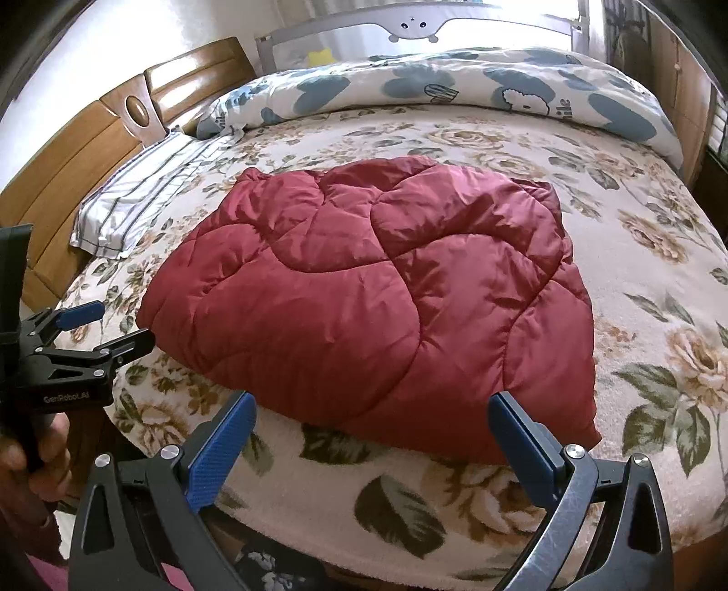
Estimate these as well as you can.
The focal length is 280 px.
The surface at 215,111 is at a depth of 84.3 centimetres.
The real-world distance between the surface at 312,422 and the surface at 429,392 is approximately 9.8 centimetres.
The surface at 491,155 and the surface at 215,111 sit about 113.5 centimetres from each other.
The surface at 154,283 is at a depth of 27.3 centimetres.
